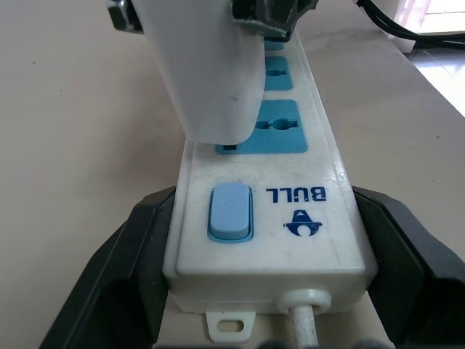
need width of the blue switch
I need it in centimeters. Answer: 1.3
depth from camera for the charger
I need it in centimeters. Answer: 6.9
